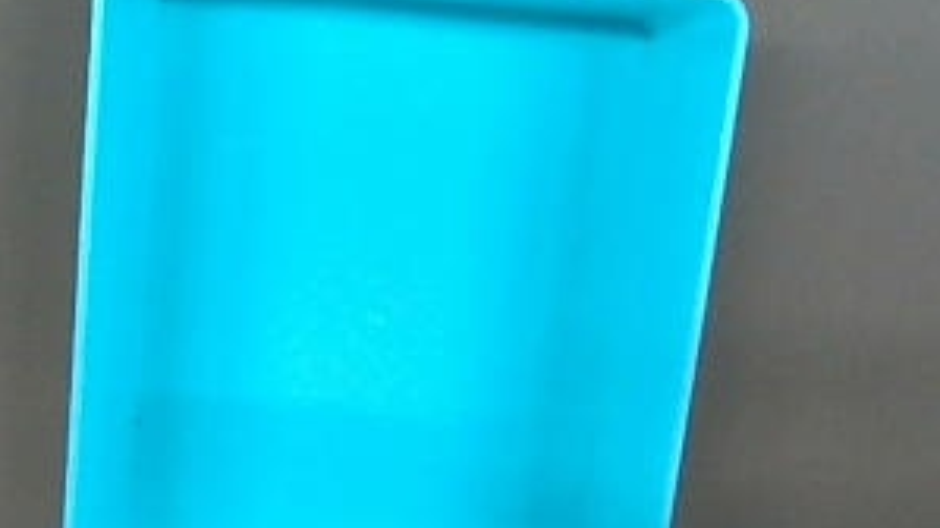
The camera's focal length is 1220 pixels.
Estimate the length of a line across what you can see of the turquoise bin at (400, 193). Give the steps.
Actual span ≈ 24.0 cm
Edges: (75, 323), (692, 375)
Apparent span = √((692 - 75)² + (375 - 323)²) = 619 px
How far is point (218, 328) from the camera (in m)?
0.563
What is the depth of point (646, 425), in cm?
50.2
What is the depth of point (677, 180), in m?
0.488
